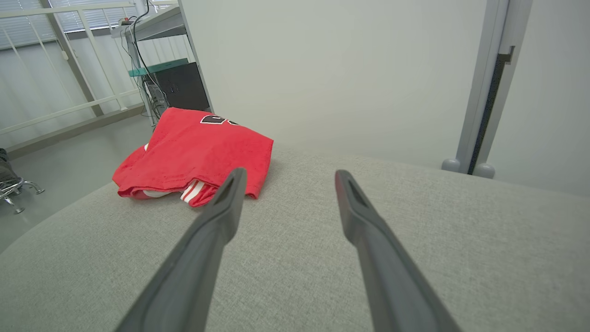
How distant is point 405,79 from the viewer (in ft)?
1.74

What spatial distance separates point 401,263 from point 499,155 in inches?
23.85

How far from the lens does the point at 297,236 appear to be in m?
0.24

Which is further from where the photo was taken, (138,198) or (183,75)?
(183,75)

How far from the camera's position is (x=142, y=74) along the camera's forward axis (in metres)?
1.64

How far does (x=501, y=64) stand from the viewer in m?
0.43

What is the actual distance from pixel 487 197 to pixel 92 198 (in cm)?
62.3

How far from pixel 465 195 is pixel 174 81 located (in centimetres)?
213.4

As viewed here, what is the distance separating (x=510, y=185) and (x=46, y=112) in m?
3.22

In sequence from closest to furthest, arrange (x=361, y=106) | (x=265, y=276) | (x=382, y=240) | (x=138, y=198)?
(x=382, y=240) < (x=265, y=276) < (x=138, y=198) < (x=361, y=106)

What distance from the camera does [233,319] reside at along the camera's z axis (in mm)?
180

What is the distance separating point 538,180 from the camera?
1.515 feet

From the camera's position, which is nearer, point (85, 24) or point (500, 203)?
point (500, 203)

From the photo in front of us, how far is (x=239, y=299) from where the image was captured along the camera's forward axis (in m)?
0.19

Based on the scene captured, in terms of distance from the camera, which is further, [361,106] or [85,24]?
[85,24]

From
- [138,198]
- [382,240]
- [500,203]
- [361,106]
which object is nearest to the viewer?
[382,240]

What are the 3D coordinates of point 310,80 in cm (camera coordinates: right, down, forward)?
(5.3, -25.2, 68.3)

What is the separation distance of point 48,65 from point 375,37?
2901mm

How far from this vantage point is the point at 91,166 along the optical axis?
148.5 centimetres

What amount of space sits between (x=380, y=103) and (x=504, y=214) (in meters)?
0.42

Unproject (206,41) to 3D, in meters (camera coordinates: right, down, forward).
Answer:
(-0.342, -0.479, 0.872)

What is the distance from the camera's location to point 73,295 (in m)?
0.23

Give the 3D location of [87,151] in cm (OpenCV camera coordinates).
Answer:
(-166.3, -10.1, 175.7)
